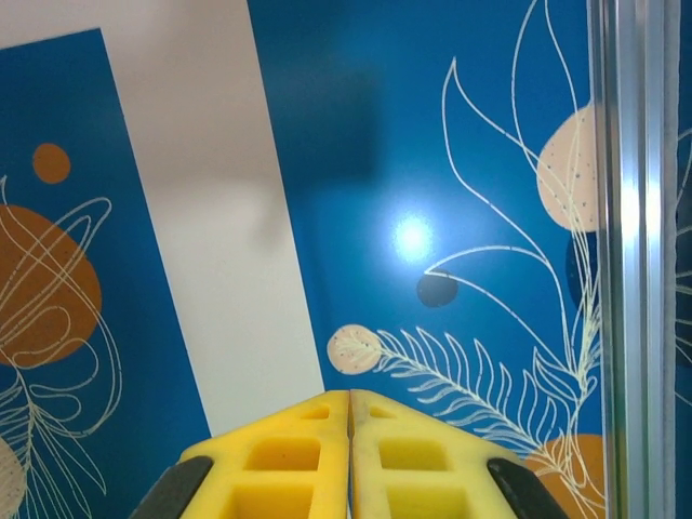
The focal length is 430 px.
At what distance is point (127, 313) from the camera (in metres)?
0.40

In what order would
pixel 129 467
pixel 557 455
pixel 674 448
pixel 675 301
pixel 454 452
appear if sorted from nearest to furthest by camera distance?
pixel 454 452 → pixel 675 301 → pixel 674 448 → pixel 557 455 → pixel 129 467

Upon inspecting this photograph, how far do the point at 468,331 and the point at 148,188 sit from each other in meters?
0.31

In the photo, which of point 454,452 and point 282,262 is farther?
point 282,262

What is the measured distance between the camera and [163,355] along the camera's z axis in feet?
1.33

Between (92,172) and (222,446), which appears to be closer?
(222,446)

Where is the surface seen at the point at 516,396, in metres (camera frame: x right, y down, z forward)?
(0.160, 0.127, 0.393)

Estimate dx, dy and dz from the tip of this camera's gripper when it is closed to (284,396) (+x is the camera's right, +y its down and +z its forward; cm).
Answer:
(-5.8, 9.8, 31.5)

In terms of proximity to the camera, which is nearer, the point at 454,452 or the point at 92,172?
the point at 454,452

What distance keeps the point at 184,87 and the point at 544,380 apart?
0.41m

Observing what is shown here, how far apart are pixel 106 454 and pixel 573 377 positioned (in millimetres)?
470

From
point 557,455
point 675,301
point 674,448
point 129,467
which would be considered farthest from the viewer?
point 129,467

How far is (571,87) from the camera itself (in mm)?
327

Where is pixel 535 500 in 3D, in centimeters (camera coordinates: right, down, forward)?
(2.5, 3.1, 5.5)

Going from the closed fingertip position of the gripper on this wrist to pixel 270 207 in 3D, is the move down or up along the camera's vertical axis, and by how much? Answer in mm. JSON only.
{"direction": "up", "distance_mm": 79}

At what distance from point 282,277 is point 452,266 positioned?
149 mm

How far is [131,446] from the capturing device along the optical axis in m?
0.43

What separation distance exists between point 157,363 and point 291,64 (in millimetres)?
300

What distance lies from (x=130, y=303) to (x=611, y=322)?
16.84 inches

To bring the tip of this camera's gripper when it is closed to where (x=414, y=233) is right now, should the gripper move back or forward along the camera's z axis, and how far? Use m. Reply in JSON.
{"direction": "forward", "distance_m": 0.269}

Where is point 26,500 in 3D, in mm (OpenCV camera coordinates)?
(-345, 262, 459)

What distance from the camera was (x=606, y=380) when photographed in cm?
37.7

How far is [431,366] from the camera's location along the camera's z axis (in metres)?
0.39

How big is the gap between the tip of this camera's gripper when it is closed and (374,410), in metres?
0.01

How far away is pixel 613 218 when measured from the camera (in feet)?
1.09

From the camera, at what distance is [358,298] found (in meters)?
0.38

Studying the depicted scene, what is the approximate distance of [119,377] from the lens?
1.364ft
